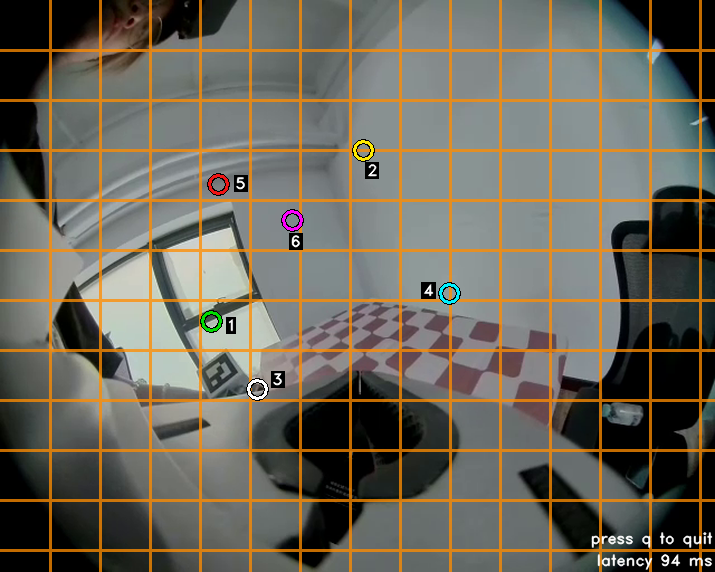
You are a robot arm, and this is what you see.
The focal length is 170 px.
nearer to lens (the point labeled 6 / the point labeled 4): The point labeled 4
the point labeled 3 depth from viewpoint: 23.4 cm
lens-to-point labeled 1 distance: 139.2 cm
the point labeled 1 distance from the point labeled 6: 131.7 cm
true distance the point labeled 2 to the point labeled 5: 128.5 cm
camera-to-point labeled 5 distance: 108.6 cm
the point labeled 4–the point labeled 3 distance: 116.9 cm
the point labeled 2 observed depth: 114.4 cm
